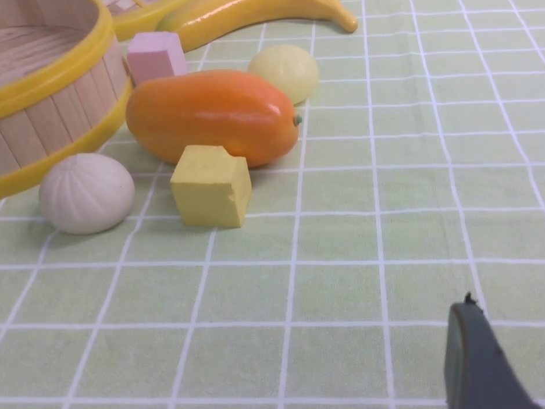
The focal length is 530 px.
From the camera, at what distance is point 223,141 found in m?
0.323

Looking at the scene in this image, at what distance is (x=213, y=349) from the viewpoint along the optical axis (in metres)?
0.256

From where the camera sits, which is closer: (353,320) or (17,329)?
(353,320)

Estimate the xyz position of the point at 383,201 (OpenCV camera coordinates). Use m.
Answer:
(0.068, -0.002, 0.317)

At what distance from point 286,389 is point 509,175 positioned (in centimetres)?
19.4

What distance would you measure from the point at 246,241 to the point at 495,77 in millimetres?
247

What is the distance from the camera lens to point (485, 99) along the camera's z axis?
383mm

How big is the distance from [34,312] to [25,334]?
0.013 meters

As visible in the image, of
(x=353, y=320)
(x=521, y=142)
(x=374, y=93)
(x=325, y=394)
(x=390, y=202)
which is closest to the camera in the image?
(x=325, y=394)

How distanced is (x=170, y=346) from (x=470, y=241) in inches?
6.63

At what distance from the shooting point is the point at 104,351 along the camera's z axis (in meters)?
0.264

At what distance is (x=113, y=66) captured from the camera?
39.4cm

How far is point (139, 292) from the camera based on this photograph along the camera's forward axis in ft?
0.946

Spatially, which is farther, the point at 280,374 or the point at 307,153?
the point at 307,153

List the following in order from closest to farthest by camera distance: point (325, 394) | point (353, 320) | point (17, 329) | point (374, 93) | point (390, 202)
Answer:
point (325, 394), point (353, 320), point (17, 329), point (390, 202), point (374, 93)

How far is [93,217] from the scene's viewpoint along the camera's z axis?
0.311 metres

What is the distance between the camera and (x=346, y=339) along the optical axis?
0.822 feet

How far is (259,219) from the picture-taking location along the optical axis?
318mm

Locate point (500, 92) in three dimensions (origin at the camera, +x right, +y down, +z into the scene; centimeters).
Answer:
(17.2, -8.4, 38.8)

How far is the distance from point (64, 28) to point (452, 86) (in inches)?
13.19

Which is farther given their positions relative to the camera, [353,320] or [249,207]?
[249,207]

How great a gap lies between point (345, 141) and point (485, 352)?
0.937ft

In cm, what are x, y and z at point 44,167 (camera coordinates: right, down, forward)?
(-15.0, -2.4, 36.5)
